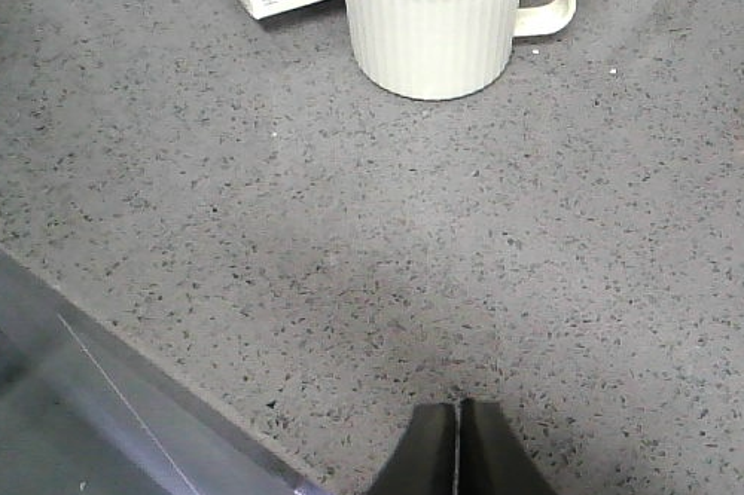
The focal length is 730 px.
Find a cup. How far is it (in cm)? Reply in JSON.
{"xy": [435, 14], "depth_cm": 28.4}
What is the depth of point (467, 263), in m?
0.28
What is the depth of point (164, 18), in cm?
36.1
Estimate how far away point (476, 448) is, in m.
0.10
